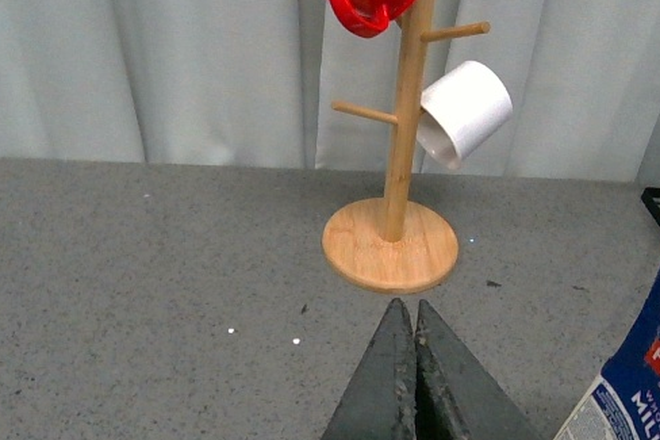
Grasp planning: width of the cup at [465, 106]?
2.5 inches
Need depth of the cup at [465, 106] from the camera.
17.3 inches
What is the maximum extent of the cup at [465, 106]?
3.6 inches
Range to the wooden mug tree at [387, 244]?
20.3 inches
